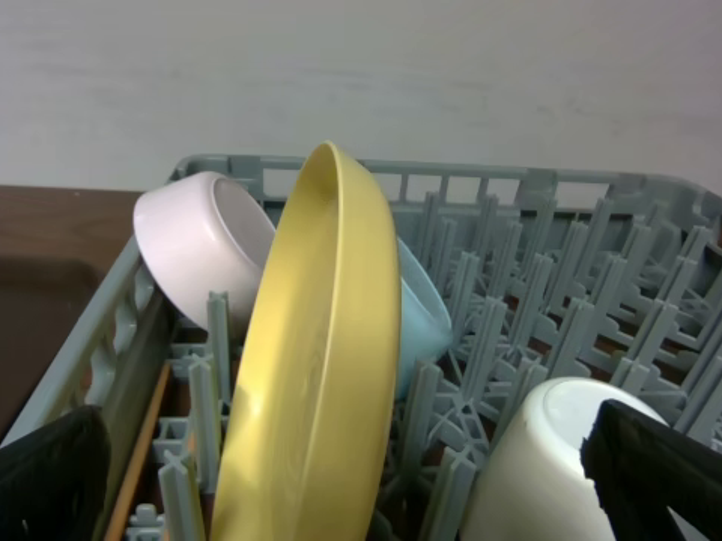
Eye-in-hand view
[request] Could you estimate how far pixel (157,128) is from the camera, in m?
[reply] 0.544 metres.
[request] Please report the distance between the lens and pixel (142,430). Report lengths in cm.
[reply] Approximately 27.2 centimetres.
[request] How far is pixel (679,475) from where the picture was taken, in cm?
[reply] Roughly 7.3 centimetres from the viewpoint.
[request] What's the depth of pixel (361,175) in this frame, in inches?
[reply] The depth is 5.7 inches.
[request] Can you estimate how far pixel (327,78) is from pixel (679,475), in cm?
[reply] Best guess: 53.3 centimetres.
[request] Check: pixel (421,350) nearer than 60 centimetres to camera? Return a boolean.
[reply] true
